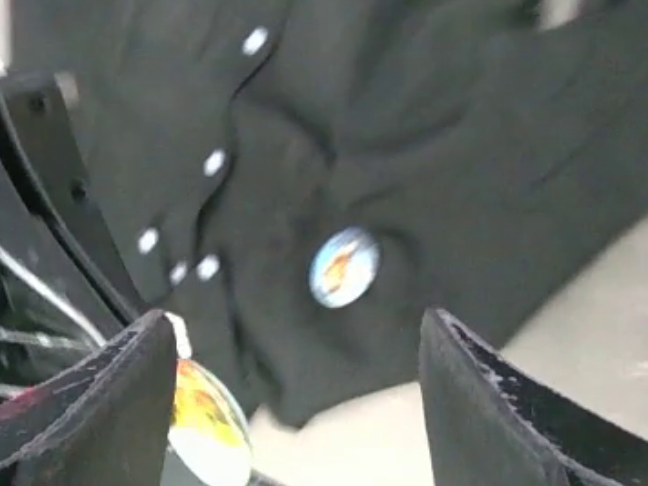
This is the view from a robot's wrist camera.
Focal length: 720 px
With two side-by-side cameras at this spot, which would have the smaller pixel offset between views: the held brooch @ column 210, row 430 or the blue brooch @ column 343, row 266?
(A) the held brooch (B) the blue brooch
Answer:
(B)
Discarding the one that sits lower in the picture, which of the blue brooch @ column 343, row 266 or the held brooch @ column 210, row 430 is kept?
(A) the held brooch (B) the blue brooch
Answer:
(B)
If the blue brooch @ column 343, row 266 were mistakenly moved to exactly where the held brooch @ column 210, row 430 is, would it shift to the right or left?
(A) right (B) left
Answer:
(B)
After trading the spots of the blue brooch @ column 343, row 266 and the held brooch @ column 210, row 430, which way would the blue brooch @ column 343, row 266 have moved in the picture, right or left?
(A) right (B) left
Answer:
(B)
